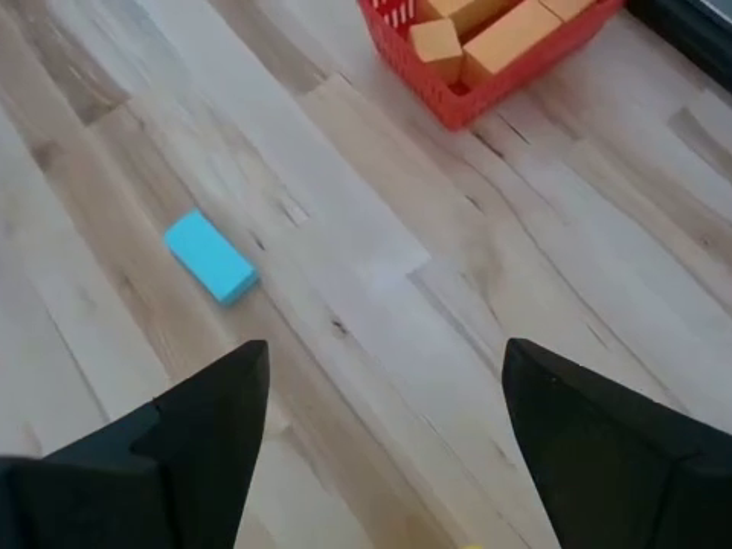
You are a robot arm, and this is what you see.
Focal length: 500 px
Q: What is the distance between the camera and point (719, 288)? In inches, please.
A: 12.0
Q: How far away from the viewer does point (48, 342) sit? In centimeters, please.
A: 30.9
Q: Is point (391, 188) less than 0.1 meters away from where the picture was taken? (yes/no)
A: No
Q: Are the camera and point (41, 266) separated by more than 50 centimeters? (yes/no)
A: No
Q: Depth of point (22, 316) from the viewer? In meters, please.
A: 0.315
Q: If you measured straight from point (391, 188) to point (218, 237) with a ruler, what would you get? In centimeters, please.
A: 11.6
